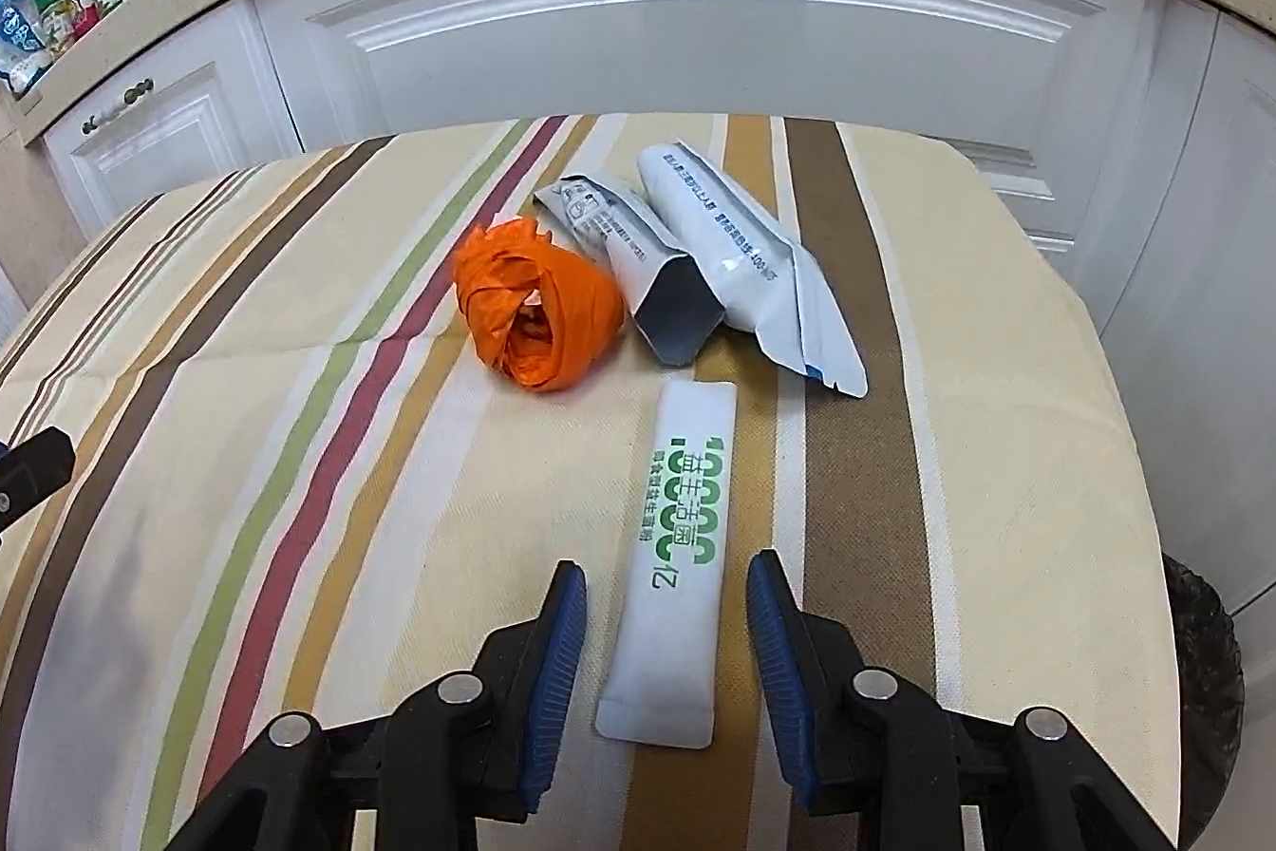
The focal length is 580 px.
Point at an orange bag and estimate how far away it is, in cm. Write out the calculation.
Pixel: (543, 311)
Edge pixels: (485, 362), (568, 249)
Size in the image = sqrt((568 - 485)**2 + (362 - 249)**2) = 140 px
Real size ~ 3.8 cm
Depth = focal length * real size / size in the image = 580 * 3.8 / 140 = 15.7 cm
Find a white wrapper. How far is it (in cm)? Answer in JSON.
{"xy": [659, 689], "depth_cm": 10.9}
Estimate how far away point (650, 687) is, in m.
0.109
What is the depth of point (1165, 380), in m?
0.406
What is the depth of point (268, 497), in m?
0.148
